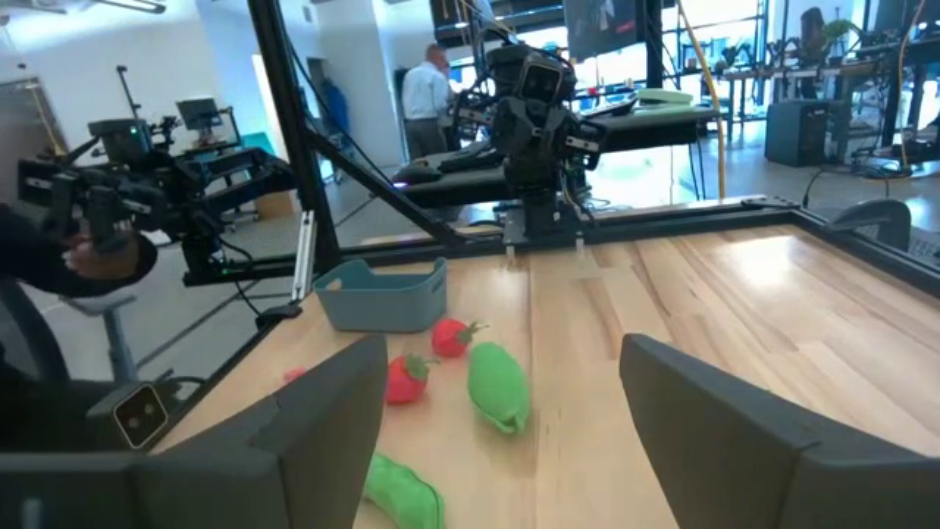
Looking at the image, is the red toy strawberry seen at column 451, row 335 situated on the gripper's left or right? left
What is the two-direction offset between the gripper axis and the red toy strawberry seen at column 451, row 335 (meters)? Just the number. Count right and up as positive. (-0.02, -0.18)
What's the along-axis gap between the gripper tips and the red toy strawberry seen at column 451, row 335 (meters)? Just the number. 0.34
